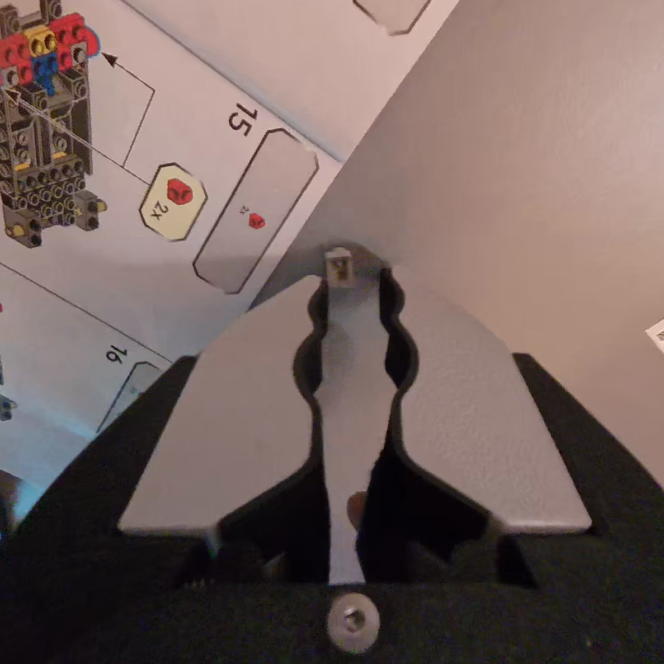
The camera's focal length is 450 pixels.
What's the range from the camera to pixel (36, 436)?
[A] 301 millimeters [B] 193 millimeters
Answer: B
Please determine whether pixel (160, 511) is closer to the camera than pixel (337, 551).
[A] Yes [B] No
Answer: A
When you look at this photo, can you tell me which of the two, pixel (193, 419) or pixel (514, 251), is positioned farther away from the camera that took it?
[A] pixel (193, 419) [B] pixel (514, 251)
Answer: B
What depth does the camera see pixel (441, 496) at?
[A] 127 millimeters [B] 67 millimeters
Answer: B
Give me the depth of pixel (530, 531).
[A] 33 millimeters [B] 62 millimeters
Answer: B
